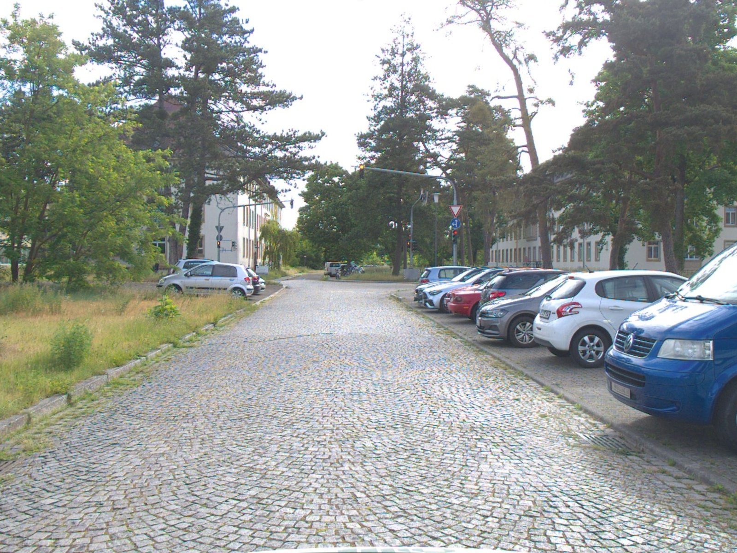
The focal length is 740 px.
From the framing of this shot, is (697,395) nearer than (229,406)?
Yes

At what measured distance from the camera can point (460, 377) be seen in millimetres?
10439

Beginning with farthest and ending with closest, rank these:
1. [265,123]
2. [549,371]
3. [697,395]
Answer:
1. [265,123]
2. [549,371]
3. [697,395]

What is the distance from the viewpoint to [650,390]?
6.94 m

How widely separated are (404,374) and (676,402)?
4439mm

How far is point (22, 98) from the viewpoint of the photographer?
85.0 ft

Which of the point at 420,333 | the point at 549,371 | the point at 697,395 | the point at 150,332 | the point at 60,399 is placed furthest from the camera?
the point at 420,333

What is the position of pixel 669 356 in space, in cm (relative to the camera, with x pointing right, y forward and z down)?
(276, 687, 70)

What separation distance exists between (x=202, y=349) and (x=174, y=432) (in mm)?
6814

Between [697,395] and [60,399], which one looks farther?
[60,399]

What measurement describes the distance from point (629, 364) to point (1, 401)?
634 centimetres

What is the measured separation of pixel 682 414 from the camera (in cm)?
671

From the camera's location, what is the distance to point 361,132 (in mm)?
75179

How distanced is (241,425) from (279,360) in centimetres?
502

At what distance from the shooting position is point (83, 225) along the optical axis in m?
26.1

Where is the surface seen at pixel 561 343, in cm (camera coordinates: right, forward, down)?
(311, 1209, 103)

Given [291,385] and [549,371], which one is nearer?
[291,385]

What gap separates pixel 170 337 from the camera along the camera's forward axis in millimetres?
14456

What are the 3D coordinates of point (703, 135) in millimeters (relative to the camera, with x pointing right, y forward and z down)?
(12537, 27985, -5022)

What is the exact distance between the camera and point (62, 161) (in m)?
25.4

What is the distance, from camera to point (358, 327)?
59.8 ft

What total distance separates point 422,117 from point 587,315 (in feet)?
195

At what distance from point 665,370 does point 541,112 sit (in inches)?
1712
